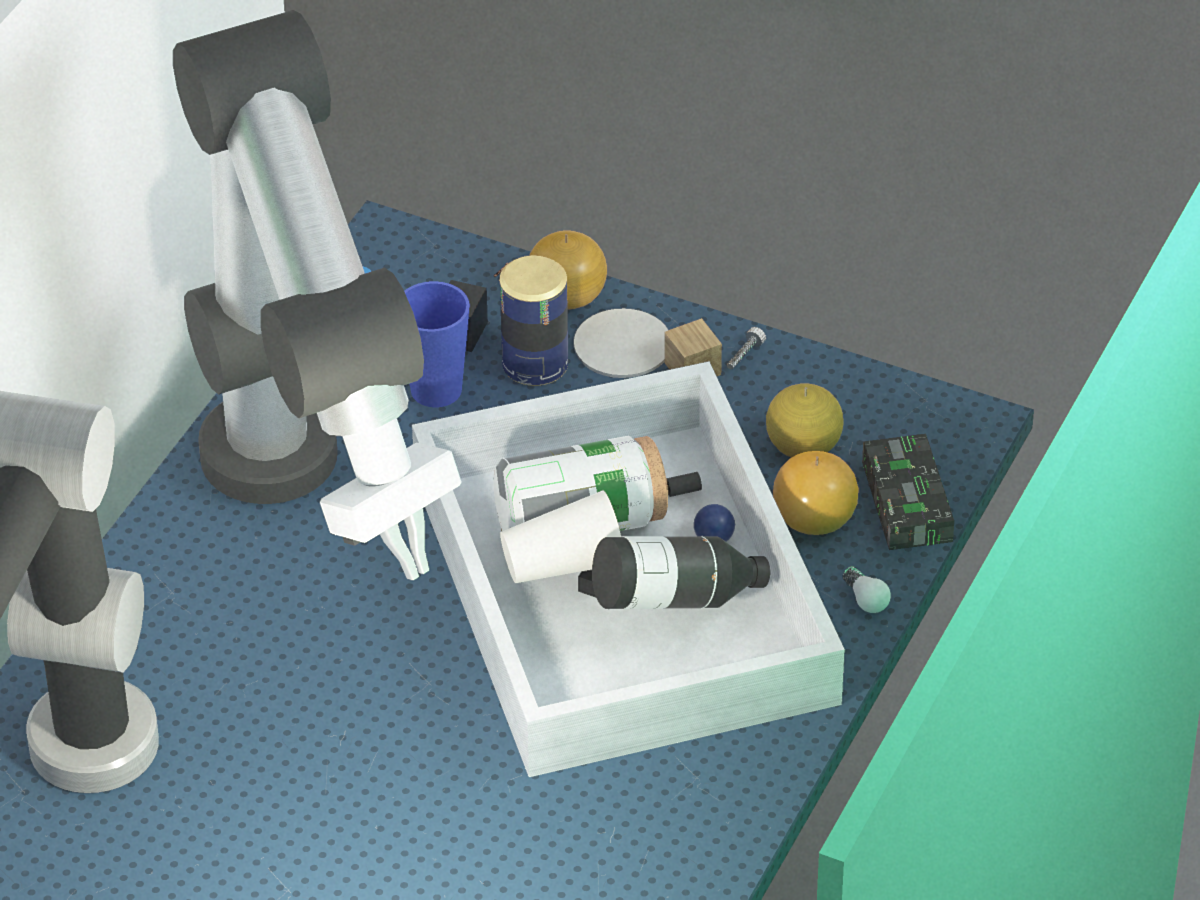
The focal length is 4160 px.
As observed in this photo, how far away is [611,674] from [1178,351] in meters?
0.619

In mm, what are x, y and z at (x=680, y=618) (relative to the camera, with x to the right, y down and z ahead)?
(76, 158, 3906)

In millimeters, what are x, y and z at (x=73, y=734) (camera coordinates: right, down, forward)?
(-474, 256, 3740)

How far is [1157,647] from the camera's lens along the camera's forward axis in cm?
397.0

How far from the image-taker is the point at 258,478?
399.8 cm

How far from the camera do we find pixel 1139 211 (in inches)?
221.37

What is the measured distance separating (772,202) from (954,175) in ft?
0.840

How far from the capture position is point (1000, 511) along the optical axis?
5.217m

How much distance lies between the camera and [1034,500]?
3318 millimetres

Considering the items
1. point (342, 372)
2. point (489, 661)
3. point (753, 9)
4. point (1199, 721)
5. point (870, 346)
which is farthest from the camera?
point (753, 9)

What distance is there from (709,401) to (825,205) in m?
1.647

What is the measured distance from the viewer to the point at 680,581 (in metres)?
3.821

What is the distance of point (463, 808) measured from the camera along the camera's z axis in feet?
12.285

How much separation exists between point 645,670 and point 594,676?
0.048m

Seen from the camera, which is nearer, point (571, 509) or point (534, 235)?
point (571, 509)

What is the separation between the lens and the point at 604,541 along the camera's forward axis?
12.569 ft

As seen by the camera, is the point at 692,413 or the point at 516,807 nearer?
the point at 516,807
